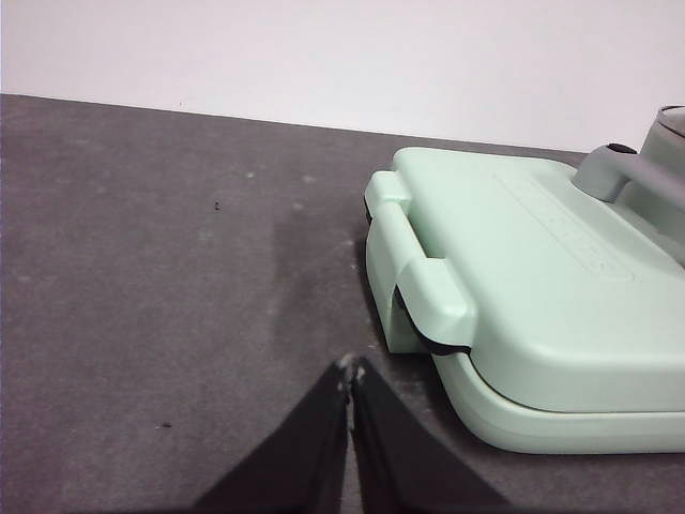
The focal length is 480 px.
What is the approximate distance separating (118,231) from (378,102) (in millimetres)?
436

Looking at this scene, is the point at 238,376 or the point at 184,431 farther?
the point at 238,376

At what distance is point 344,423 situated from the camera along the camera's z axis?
4.06 inches

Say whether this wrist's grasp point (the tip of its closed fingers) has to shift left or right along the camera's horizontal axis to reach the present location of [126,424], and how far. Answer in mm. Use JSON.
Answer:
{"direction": "left", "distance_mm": 114}

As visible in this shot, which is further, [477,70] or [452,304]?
[477,70]

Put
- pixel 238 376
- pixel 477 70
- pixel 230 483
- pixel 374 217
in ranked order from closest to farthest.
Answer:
pixel 230 483 → pixel 238 376 → pixel 374 217 → pixel 477 70

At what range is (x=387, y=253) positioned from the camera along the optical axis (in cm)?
30.2

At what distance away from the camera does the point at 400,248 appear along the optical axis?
0.949ft

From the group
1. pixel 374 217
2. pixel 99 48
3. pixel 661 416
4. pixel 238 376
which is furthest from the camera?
pixel 99 48

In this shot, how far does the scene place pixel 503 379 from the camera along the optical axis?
0.719ft

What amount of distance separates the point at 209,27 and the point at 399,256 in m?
0.494

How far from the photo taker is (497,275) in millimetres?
249

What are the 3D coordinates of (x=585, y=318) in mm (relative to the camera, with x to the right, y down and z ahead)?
(111, 29, 230)

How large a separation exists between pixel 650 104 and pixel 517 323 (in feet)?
2.379

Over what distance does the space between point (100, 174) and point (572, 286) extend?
0.436 m

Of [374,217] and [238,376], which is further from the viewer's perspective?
[374,217]

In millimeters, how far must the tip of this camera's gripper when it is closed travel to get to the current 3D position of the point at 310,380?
173

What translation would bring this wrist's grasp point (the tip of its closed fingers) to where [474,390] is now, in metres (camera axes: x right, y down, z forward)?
(0.058, 0.033, 0.107)

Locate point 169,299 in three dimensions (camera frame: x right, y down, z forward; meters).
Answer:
(-0.124, 0.029, 0.333)

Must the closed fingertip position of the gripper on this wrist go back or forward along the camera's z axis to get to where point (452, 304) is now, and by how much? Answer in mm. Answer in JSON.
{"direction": "forward", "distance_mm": 113}

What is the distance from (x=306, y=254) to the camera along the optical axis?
408mm

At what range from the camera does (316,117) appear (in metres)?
0.702

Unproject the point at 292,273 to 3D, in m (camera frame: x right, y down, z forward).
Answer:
(-0.046, 0.013, 0.382)

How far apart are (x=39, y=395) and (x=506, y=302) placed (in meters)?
0.242

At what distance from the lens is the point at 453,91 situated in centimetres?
71.4

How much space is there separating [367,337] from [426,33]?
502 mm

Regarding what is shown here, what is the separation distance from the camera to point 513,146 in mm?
767
